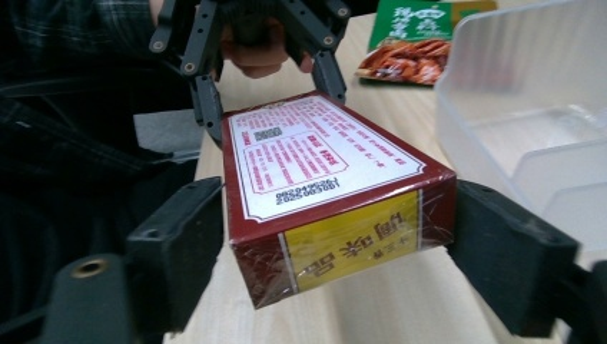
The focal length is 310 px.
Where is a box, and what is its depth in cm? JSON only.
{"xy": [340, 197], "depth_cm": 7.5}
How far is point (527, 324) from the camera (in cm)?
6.8
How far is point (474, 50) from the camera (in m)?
0.234
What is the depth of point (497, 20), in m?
0.223
